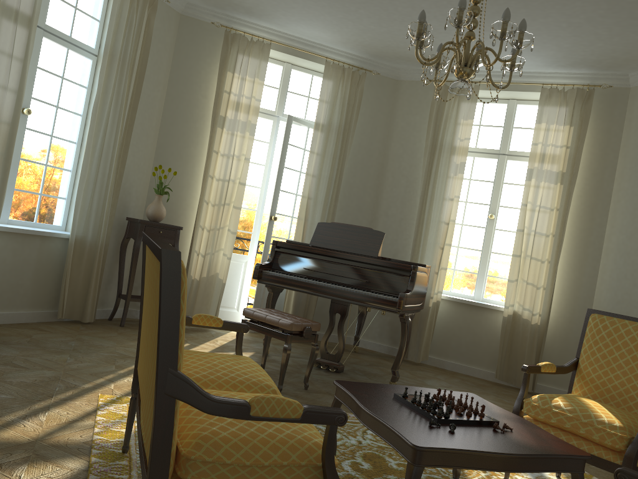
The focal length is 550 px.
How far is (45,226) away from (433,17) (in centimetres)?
436

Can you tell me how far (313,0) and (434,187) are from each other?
2.57 metres

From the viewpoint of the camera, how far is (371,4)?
542cm

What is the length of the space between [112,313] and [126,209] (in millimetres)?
1117

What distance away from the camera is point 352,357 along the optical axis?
6.27 meters

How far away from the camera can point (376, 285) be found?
5.02 meters

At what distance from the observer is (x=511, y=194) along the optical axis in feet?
22.3

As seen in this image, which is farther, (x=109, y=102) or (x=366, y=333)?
(x=366, y=333)

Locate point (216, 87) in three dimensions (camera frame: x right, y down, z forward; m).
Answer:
(-1.16, -1.72, 6.25)

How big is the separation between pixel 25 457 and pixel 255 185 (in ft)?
15.8

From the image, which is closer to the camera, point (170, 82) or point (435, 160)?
point (170, 82)

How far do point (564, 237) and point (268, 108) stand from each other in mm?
3845

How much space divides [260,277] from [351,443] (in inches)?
87.8

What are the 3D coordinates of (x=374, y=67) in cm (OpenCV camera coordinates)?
(70, -219, 703)

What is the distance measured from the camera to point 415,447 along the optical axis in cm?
209

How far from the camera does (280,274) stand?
208 inches

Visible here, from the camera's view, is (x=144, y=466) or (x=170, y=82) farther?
(x=170, y=82)

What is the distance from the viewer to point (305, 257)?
537cm

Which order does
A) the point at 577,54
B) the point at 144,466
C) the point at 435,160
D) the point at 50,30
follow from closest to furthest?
the point at 144,466, the point at 50,30, the point at 577,54, the point at 435,160

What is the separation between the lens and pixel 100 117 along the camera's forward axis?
5321 millimetres

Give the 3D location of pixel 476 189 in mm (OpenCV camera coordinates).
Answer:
(1991, -624, 6964)

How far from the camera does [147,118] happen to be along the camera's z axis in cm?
607

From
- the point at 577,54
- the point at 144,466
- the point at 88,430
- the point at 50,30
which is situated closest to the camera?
the point at 144,466
